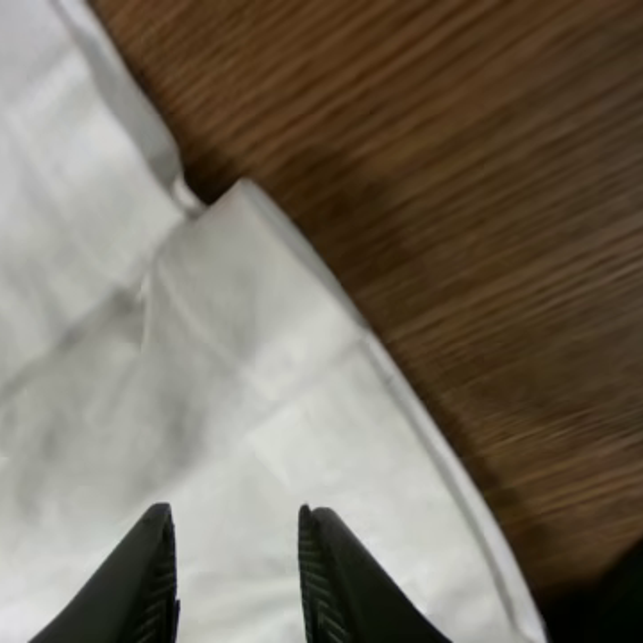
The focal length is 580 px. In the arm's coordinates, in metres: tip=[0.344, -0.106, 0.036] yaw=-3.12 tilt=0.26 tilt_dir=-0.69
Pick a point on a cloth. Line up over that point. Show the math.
Cloth: at (11, 354)
Going straight down, the gripper lands at: (290, 415)
Error right in the picture ≈ -0.075 m
Error up in the picture ≈ 0.010 m
Picture right, in the arm's axes = (cos(yaw), sin(yaw)) = (cos(-3.12), sin(-3.12)) = (-1.000, -0.022)
Picture up, in the arm's axes = (-sin(yaw), cos(yaw)) = (0.022, -1.000)
Move = error right · picture right + error up · picture up = -0.075 · (-1.000, -0.022) + 0.010 · (0.022, -1.000) = (0.075, -0.008) m
Goal = tip + move = (0.344, -0.106) + (0.075, -0.008) = (0.419, -0.114) m
Distance to move = √(0.075² + (-0.008)²) = 0.075 m
Lined up already (within 0.02 m)? 0.075 ≥ 0.02, so no
